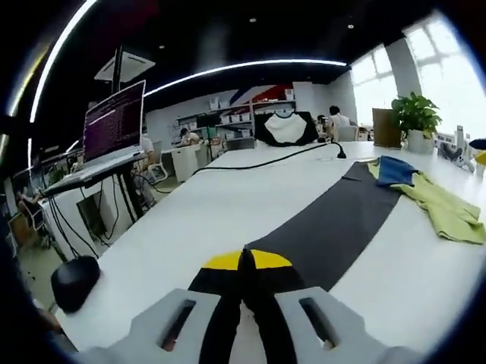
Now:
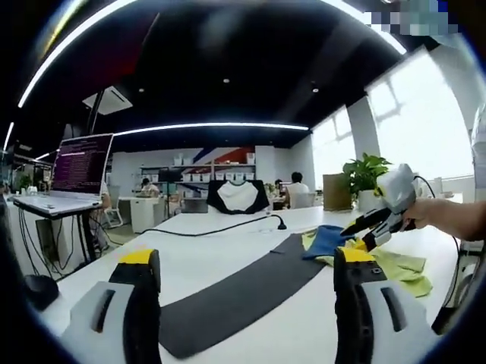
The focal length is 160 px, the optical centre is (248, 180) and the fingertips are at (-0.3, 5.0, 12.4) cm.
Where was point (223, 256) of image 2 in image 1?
[288, 185]
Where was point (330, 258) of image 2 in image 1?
[406, 186]
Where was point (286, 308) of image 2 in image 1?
[385, 237]
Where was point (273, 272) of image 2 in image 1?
[353, 198]
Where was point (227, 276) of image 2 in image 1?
[308, 204]
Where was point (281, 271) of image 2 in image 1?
[360, 197]
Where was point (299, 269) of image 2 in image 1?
[377, 196]
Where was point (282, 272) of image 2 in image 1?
[362, 198]
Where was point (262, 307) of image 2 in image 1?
[362, 237]
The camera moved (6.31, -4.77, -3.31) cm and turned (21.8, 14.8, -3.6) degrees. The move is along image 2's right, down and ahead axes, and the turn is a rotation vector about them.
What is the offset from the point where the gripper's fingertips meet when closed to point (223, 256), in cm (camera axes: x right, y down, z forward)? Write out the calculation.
Same point in image 1: (288, 185)
Lens distortion: too large to triangulate
Depth by eye: about 34.6 cm
Right of the camera: about -5.9 cm
Down from the camera: about 18.2 cm
From the fingertips = (right, down, depth) - fingertips = (-5.9, 18.2, 34.6) - (-0.3, 5.0, 12.4) = (-5.6, 13.2, 22.2) cm
If I closed now, would that point be between the fingertips? no
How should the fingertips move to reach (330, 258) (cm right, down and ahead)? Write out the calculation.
Same point in image 1: (406, 186)
Lens distortion: too large to triangulate
Depth by eye: about 25.9 cm
Right of the camera: about 16.3 cm
Down from the camera: about 15.5 cm
From the fingertips = (right, down, depth) - fingertips = (16.3, 15.5, 25.9) - (-0.3, 5.0, 12.4) = (16.6, 10.5, 13.5) cm
If I closed now, would that point be between the fingertips? no
